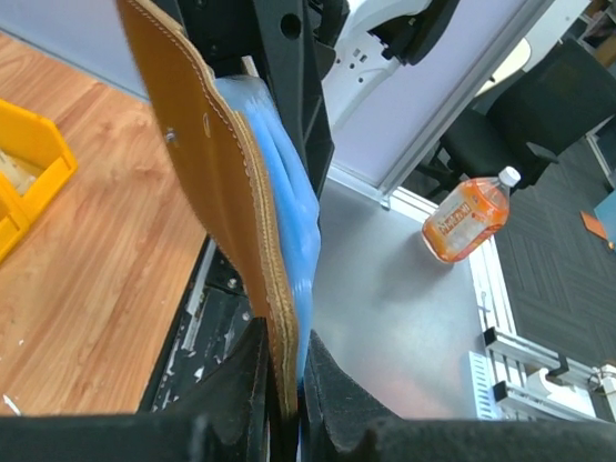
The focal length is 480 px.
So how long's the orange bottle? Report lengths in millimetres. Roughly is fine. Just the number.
201

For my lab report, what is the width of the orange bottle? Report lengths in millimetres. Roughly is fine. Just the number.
102

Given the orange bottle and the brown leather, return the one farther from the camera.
orange bottle

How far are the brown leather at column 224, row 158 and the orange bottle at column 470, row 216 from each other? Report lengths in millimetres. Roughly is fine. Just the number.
797

